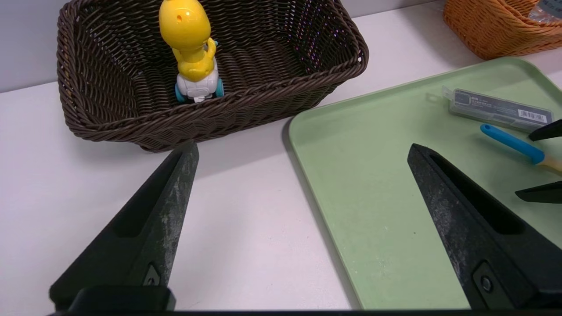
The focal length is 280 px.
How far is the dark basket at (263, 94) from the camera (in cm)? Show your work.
Actual size ≈ 29.0 cm
Opposite edges: (57, 76), (356, 76)
Apparent size = 356 - 57 = 299 px
Depth = focal length · actual size / apparent size = 280 · 29.0 / 299 = 27.2 cm
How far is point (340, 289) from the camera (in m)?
0.275
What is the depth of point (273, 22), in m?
0.409
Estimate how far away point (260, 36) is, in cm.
41.6
